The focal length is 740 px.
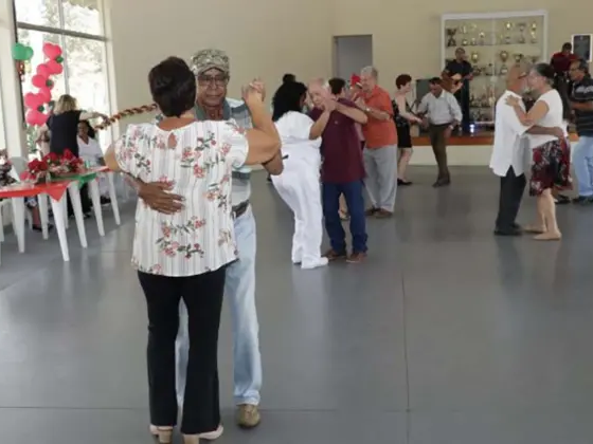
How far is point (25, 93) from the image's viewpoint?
28.4ft

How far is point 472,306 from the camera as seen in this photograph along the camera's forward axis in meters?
4.62

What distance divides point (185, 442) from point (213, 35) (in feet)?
33.7

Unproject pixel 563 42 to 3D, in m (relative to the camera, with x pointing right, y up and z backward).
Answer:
(5.29, 3.56, -14.82)

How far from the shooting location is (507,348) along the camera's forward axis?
3.87 m

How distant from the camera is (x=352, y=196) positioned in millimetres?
5730

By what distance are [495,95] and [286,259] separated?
10022mm

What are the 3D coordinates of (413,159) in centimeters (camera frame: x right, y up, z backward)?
(210, 113, -1341)

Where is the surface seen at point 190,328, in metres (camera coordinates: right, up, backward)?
(-0.38, -0.38, -2.62)

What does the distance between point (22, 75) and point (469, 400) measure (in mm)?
7023

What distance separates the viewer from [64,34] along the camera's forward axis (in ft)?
32.3

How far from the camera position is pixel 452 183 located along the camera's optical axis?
10552 millimetres

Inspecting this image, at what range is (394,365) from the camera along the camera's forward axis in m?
3.67

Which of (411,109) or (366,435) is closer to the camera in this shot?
(366,435)

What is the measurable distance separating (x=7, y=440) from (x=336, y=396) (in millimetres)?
1384

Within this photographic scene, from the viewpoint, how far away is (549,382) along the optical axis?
341 centimetres

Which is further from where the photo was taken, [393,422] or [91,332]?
[91,332]

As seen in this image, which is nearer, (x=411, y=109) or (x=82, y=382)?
(x=82, y=382)

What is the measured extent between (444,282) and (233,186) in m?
2.75

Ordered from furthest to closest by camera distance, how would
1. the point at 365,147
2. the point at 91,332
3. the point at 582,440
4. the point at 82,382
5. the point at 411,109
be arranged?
1. the point at 411,109
2. the point at 365,147
3. the point at 91,332
4. the point at 82,382
5. the point at 582,440

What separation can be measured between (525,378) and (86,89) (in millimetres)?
8579

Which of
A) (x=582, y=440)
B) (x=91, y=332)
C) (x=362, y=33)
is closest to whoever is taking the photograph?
(x=582, y=440)

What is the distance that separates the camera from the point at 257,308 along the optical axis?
471cm
